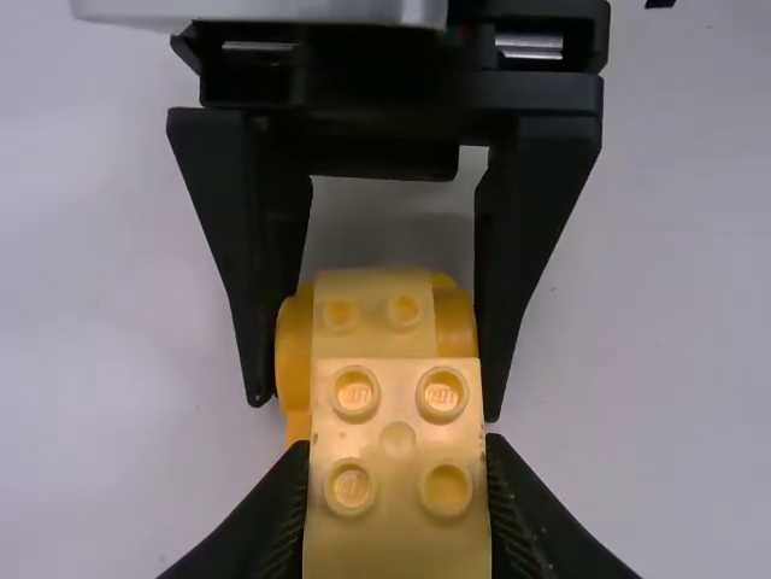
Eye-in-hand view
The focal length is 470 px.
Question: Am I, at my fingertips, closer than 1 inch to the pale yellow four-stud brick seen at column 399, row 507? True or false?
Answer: true

